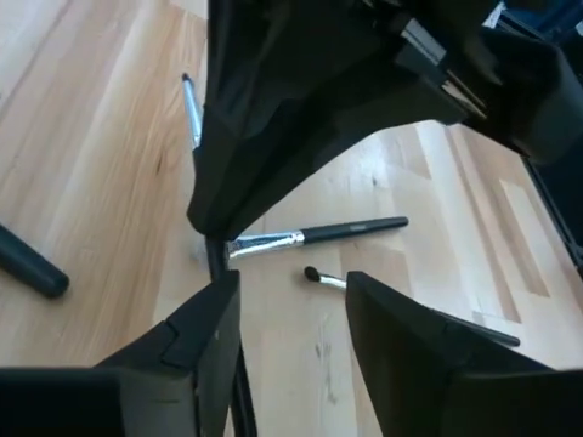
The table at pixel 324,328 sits 6.9 inches from the camera.
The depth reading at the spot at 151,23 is 9.1 inches.
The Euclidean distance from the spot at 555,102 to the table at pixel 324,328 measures 4.6 inches.
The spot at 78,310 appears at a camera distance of 5.0 inches.
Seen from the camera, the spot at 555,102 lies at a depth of 4.8 inches.
